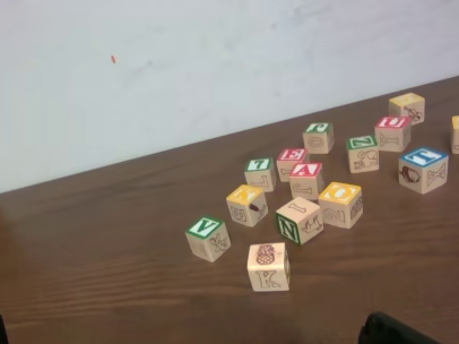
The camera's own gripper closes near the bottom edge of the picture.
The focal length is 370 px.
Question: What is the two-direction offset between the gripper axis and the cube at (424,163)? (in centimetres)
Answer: right by 23, down by 4

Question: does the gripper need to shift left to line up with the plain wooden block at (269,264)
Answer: No

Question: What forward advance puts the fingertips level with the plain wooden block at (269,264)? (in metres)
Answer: 0.17

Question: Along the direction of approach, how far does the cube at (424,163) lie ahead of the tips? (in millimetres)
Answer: 251

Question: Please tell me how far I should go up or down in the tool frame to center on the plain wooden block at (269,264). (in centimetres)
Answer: down by 10

